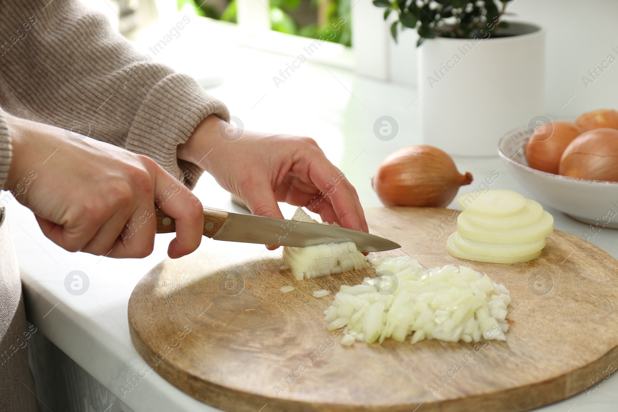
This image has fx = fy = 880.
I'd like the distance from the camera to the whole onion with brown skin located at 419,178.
about 69.7 centimetres
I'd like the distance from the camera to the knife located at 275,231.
about 60.3 centimetres
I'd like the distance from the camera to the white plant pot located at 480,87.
about 80.9 centimetres
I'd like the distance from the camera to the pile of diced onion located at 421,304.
about 54.4 centimetres
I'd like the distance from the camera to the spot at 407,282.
about 56.6 centimetres
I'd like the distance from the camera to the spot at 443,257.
about 63.1 centimetres
